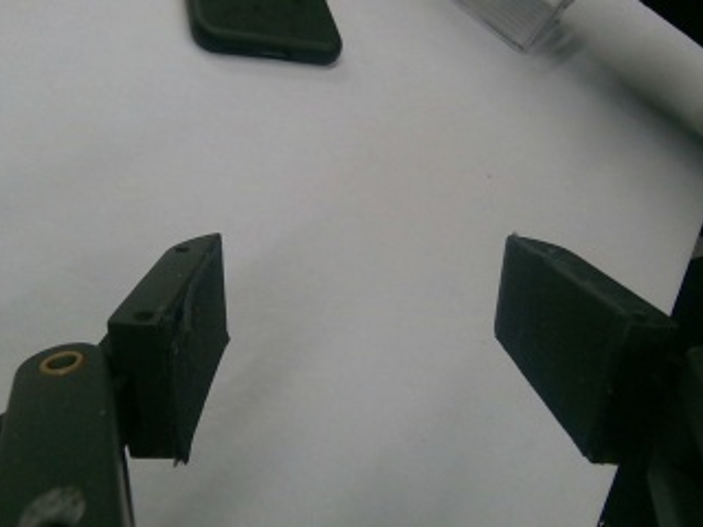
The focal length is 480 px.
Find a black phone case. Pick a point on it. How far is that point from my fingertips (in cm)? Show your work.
Where the fingertips would meet: pixel (357, 290), depth ≈ 11.2 cm
Black phone case: pixel (284, 29), depth ≈ 23.4 cm
Ahead = object depth − fingertip depth = 23.4 − 11.2 = 12.2 cm
Right of the fingertips ≈ -2.4 cm
Down from the fingertips ≈ -12.2 cm
Total distance = √(ahead² + right² + down²) = √(12.2² + (-2.4)² + (-12.2)²) = 17.4 cm
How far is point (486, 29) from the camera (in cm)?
32.0
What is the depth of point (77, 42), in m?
0.200
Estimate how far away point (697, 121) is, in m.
0.353
